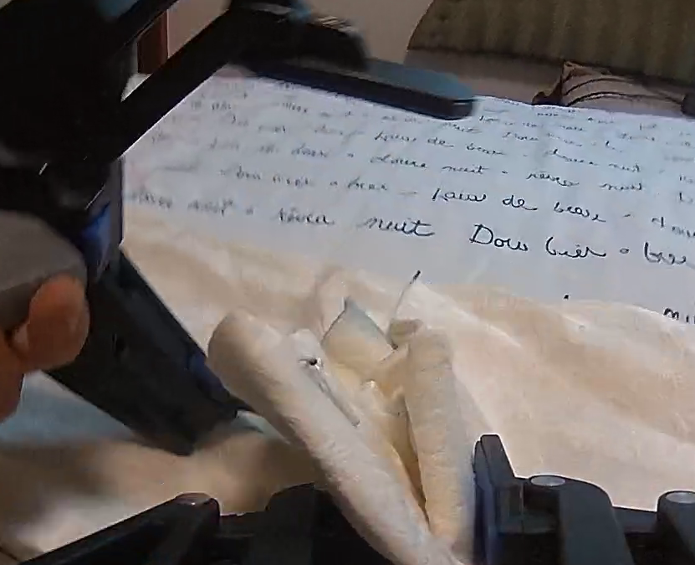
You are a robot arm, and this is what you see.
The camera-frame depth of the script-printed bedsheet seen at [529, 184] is four hundred forty-three millimetres.
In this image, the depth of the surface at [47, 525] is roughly one hundred sixty-seven millimetres.
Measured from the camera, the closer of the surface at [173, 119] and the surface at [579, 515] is the surface at [579, 515].
